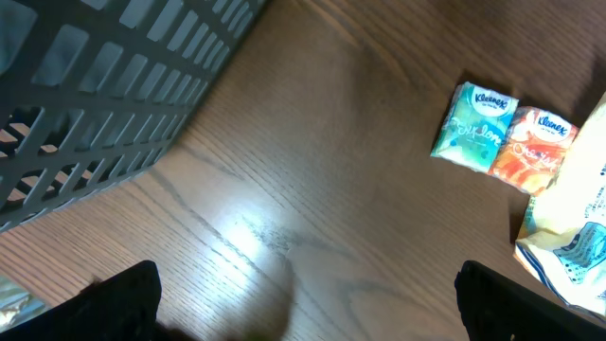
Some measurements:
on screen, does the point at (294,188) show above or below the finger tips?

above

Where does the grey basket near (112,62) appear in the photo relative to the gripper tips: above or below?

above

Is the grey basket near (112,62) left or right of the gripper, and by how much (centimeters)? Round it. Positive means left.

10

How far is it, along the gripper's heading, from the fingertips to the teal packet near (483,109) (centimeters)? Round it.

21

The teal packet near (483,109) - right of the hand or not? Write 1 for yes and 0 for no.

1

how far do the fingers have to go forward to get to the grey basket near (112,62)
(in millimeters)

90

